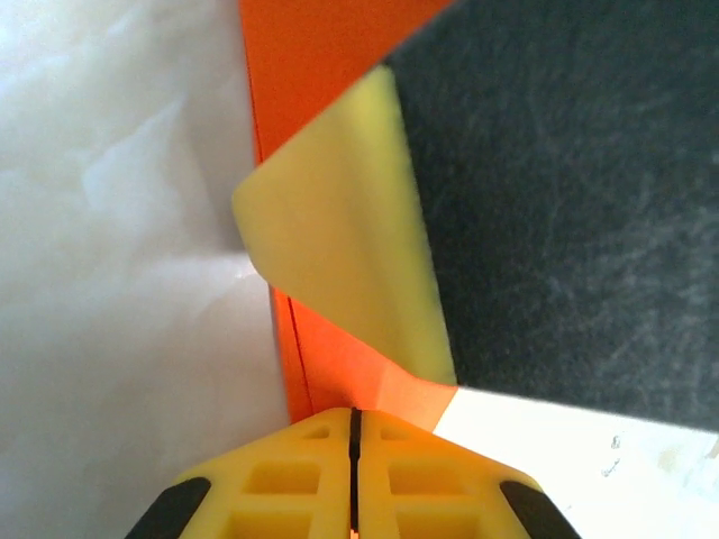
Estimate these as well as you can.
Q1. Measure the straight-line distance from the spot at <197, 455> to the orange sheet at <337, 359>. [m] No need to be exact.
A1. Around 0.03m

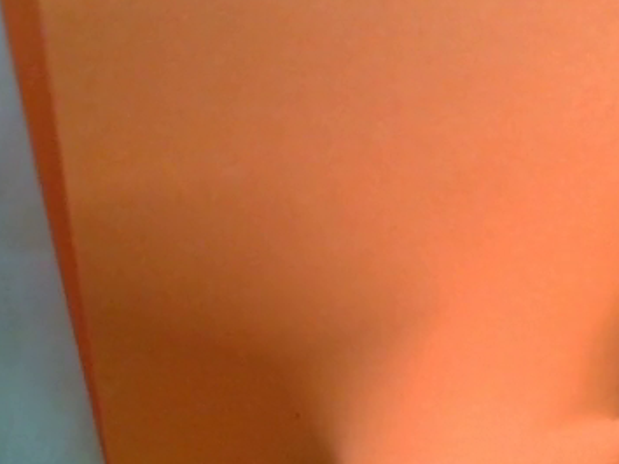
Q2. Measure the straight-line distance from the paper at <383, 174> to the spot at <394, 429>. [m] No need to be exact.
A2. Around 0.04m

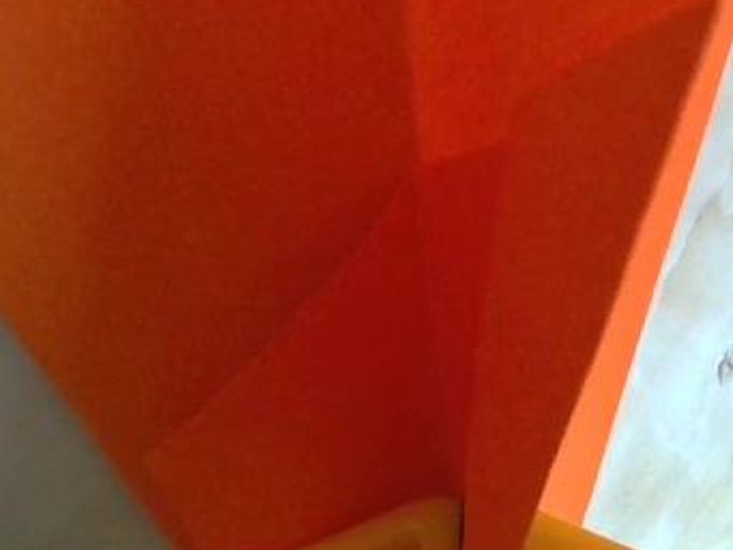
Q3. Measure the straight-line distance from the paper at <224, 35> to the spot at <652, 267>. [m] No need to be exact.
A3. Around 0.07m

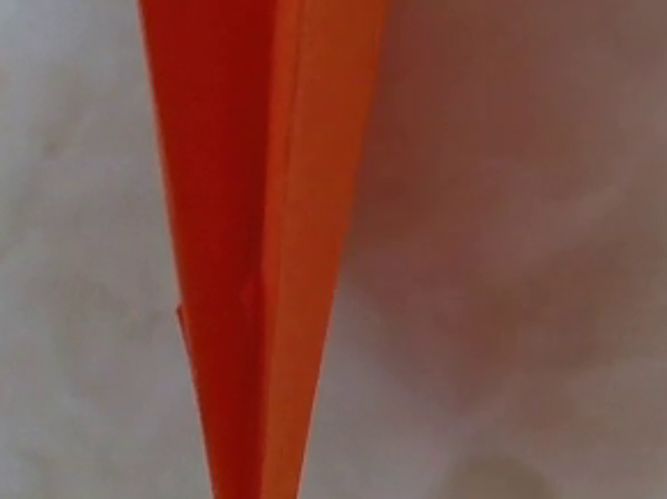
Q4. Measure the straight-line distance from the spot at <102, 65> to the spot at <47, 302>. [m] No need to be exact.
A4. Around 0.05m

